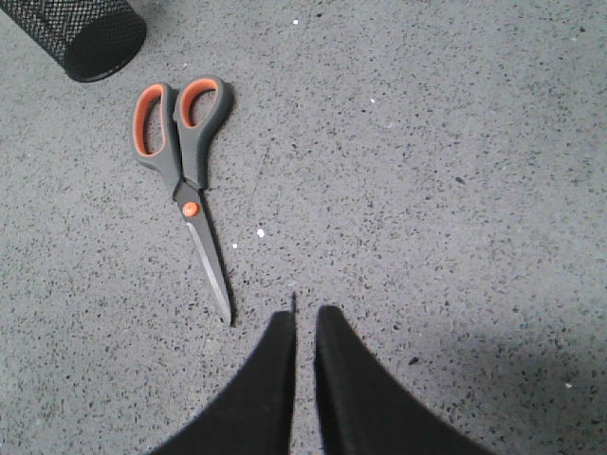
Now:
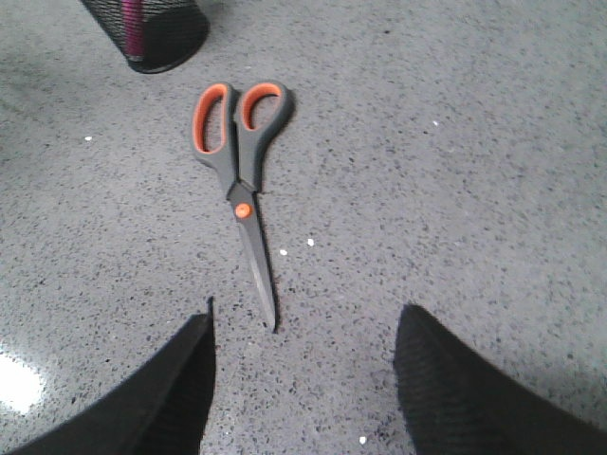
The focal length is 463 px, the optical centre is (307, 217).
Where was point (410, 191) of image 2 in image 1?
[353, 171]
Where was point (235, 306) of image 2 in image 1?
[191, 306]
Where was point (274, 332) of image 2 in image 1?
[231, 326]
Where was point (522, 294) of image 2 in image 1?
[466, 257]
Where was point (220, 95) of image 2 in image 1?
[158, 95]
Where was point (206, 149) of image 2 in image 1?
[149, 152]
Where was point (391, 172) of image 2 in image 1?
[333, 153]
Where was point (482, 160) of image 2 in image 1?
[419, 132]
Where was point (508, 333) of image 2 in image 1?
[456, 295]
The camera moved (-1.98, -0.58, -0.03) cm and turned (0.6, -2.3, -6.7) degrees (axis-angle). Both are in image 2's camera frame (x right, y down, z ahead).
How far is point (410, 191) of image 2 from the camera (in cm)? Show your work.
In image 1: (353, 171)
Lens distortion: small
With the camera's turn undone = (353, 171) rotated by (-0.6, 2.3, 6.7) degrees = (377, 182)
Parallax in x = 377 − 410 = -33 px
Pixels from centre = 377 − 307 = 70 px
Depth = (focal length × move right − pixels from centre × move ahead) ÷ parallax = (463 × (-1.98) − 70 × (-0.03)) ÷ (-33) = (-916.74 − (-2.1)) ÷ (-33) = -914.64 ÷ (-33) = 27.7 cm
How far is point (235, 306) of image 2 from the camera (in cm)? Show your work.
In image 1: (191, 306)
Lens distortion: small
With the camera's turn undone = (191, 306) rotated by (-0.6, 2.3, 6.7) degrees = (201, 297)
Parallax in x = 201 − 235 = -34 px
Pixels from centre = 201 − 307 = -106 px
Depth = (focal length × move right − pixels from centre × move ahead) ÷ parallax = (463 × (-1.98) − (-106) × (-0.03)) ÷ (-34) = (-916.74 − 3.18) ÷ (-34) = -919.92 ÷ (-34) = 27.1 cm
